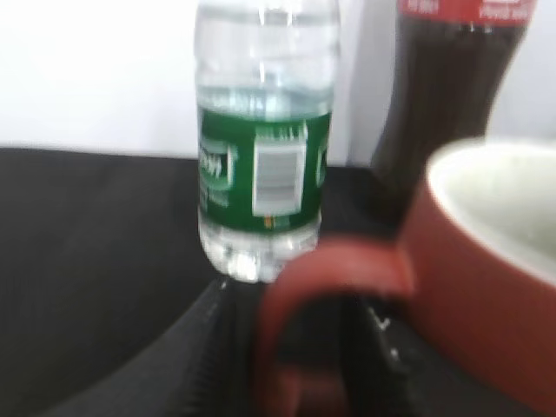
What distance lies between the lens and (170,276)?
0.186 metres

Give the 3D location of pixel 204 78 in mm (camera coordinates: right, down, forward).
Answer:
(-27, -42, 155)

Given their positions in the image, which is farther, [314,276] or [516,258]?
[314,276]

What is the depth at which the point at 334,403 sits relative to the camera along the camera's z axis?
0.120 m

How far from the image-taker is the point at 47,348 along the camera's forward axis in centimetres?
14.9

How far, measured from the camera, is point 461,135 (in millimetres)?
213

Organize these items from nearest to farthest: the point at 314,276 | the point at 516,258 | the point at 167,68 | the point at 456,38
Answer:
the point at 516,258
the point at 314,276
the point at 456,38
the point at 167,68

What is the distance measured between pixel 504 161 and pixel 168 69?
0.221m

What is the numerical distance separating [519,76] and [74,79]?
294mm

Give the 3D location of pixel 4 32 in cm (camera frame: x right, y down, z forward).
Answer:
(-17.1, -10.1, 26.9)

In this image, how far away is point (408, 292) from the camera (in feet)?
0.314

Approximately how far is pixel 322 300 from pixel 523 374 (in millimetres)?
109

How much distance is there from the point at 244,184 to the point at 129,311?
6.7 centimetres

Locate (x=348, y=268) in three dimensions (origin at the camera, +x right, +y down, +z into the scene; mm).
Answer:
(16, 17, 96)

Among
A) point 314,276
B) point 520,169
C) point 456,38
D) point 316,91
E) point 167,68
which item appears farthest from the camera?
point 167,68

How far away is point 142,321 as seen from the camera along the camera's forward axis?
162 mm

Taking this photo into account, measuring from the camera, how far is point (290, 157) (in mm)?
162

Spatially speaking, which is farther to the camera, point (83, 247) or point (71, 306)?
point (83, 247)

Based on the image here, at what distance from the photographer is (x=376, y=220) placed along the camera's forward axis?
0.240 m

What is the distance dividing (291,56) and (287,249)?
80 mm

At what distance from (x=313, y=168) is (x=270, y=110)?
3.1 centimetres

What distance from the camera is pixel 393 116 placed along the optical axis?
8.95 inches

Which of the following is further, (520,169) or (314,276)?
(520,169)
